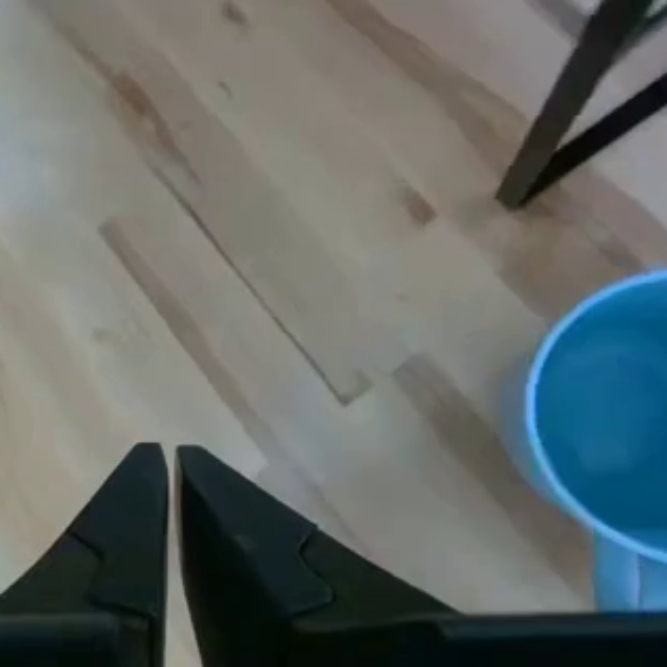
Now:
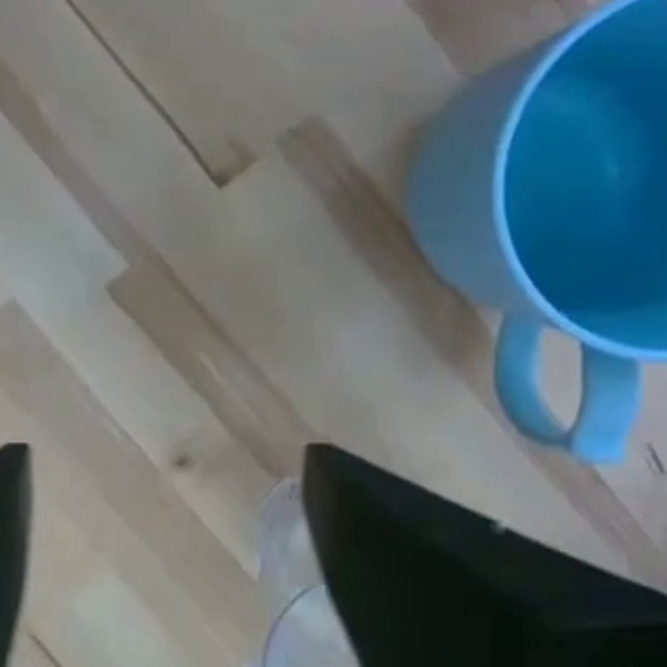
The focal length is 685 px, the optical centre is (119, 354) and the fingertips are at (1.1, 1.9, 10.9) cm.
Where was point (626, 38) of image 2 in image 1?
[635, 315]
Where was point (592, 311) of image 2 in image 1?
[650, 524]
